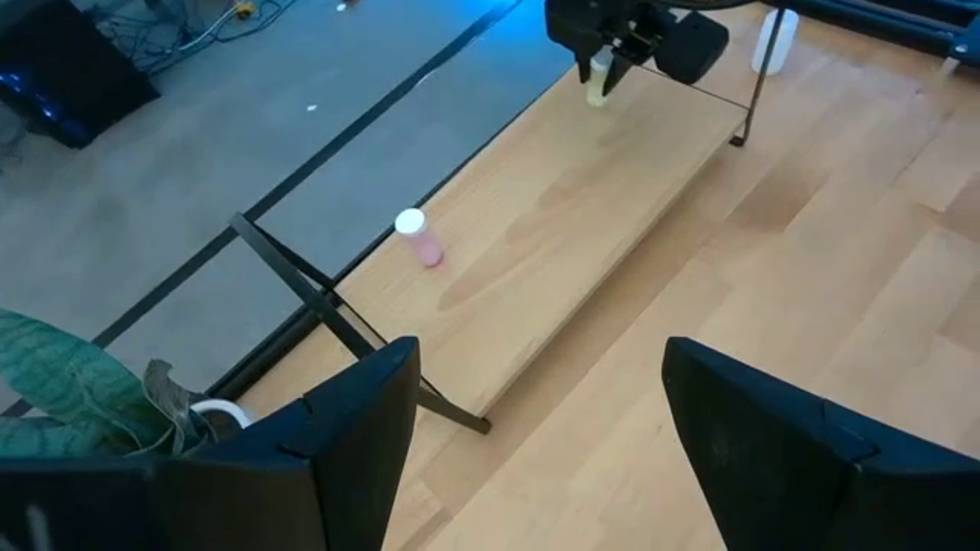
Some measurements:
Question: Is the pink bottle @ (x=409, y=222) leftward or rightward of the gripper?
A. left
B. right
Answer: A

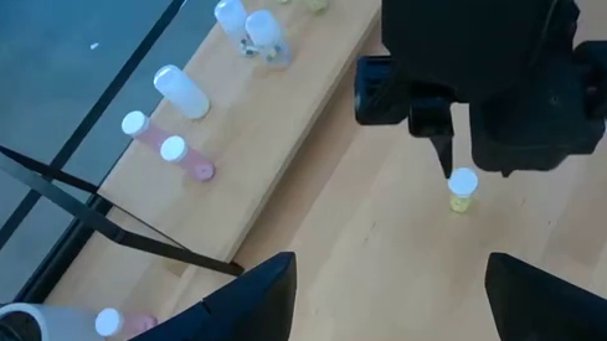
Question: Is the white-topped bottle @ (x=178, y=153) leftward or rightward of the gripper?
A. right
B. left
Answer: B

